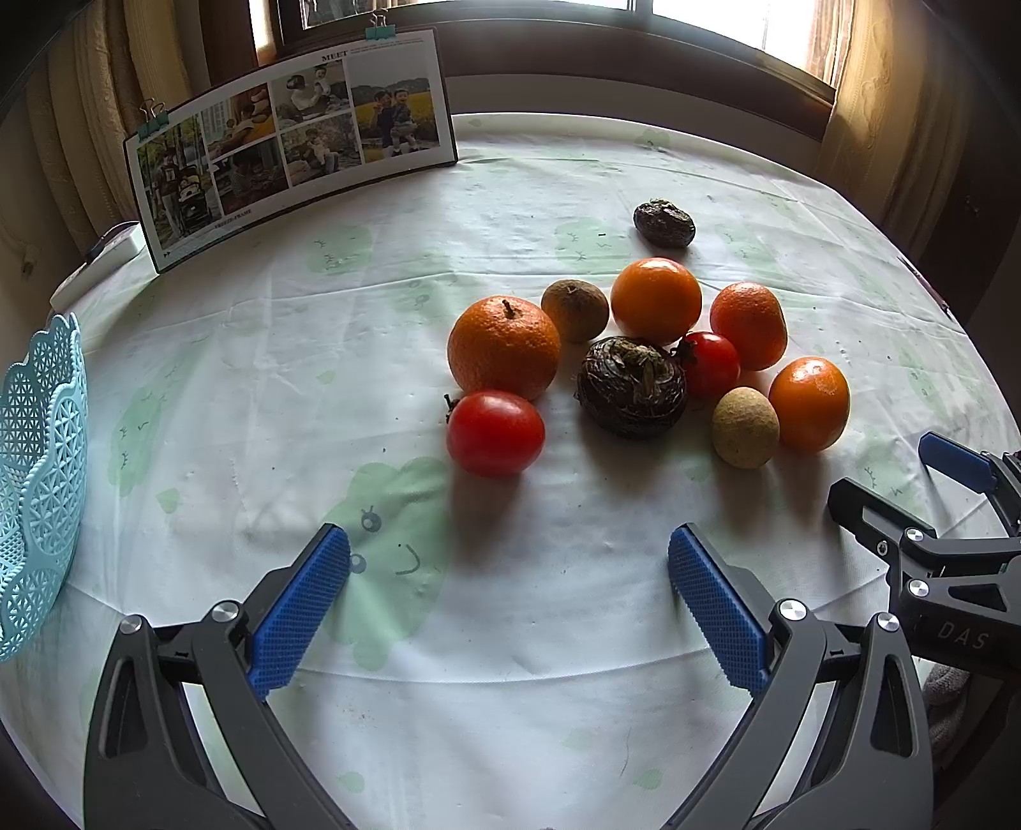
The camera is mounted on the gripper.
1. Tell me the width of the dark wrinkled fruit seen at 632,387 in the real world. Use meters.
0.038 meters
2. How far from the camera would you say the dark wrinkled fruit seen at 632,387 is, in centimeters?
12.2 centimeters
